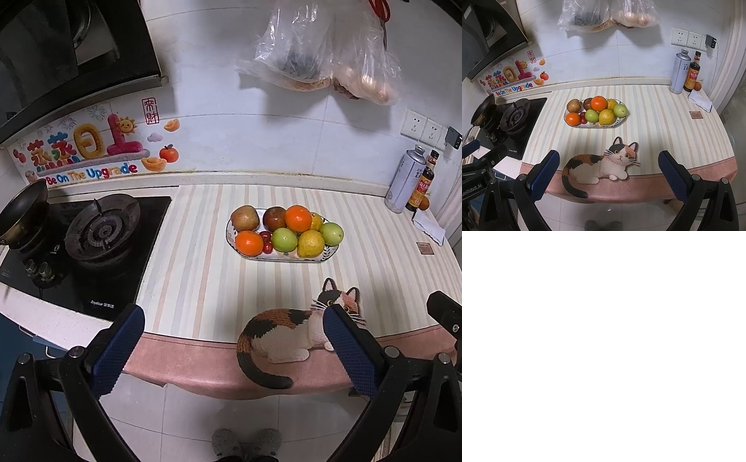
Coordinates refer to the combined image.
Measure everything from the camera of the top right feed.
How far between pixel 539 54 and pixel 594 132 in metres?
0.517

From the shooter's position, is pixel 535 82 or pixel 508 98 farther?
pixel 508 98

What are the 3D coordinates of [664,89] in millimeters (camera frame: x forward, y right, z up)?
(607, 340, 145)

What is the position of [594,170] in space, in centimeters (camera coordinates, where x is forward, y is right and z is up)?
(39.1, -3.4, -19.1)

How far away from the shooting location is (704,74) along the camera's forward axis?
0.527 m

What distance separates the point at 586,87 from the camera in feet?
2.298

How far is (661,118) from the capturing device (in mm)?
490

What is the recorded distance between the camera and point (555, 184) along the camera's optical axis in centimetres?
36.6

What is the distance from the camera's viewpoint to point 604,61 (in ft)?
1.886

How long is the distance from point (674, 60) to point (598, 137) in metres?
0.554

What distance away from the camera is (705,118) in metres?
0.449

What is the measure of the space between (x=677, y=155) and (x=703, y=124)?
9.20 inches

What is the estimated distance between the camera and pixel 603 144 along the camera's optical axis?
454 millimetres

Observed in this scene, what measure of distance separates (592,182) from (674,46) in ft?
2.290

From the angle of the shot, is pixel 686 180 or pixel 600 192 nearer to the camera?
pixel 686 180

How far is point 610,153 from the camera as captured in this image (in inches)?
16.70
